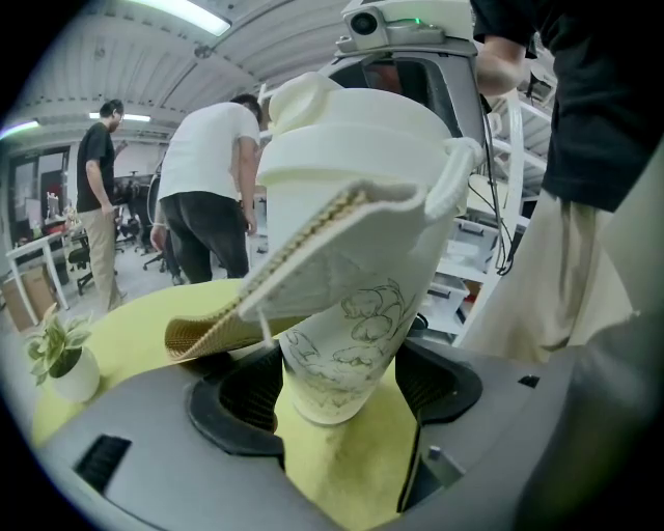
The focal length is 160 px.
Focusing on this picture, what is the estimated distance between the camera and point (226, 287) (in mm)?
279

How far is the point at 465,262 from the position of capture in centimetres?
93.3

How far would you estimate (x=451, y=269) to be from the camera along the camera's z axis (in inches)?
36.12
